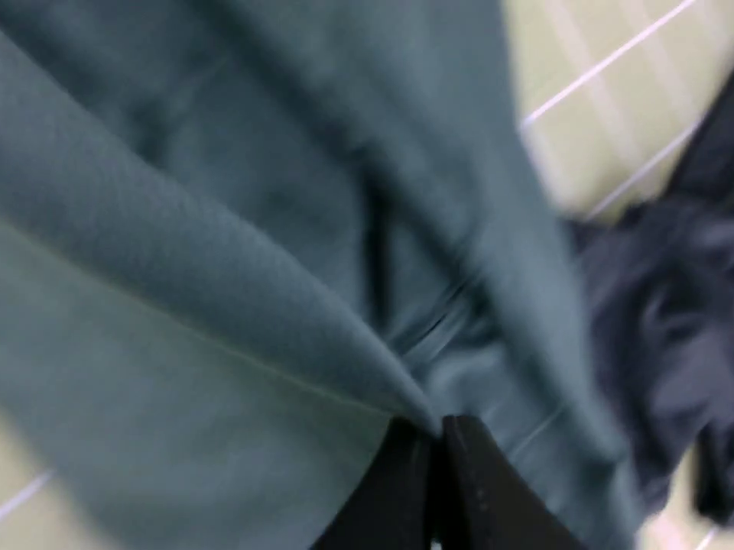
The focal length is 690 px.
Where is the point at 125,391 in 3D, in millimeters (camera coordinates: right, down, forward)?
(-73, 36, 216)

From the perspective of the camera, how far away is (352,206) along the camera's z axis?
0.812 feet

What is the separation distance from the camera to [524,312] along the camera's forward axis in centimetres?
25.8

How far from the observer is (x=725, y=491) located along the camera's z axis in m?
0.291

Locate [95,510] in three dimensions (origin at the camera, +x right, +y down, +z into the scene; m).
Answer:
(-0.082, 0.072, 0.217)

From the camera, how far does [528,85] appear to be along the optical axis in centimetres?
29.9

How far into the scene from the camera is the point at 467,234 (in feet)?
0.827

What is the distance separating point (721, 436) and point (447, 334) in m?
0.135

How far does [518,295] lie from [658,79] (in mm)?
150

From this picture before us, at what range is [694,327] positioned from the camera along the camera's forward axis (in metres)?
0.273

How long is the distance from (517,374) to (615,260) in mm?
69

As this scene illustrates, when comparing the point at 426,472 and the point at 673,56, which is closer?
the point at 426,472

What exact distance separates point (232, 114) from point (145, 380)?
9.0 centimetres

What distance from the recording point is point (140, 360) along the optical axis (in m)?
0.218

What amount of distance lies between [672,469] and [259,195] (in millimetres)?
194

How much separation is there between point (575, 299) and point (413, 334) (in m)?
0.071

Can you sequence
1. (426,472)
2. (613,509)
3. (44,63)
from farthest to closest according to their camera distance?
(613,509) → (44,63) → (426,472)

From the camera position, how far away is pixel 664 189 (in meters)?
0.320

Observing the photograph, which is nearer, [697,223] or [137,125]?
[137,125]

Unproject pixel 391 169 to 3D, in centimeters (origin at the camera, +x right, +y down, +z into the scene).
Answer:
(0.9, -3.7, 24.6)

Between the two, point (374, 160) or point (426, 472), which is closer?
point (426, 472)

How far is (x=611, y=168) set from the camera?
0.312 meters

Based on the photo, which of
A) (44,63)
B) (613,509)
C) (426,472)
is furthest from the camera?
(613,509)
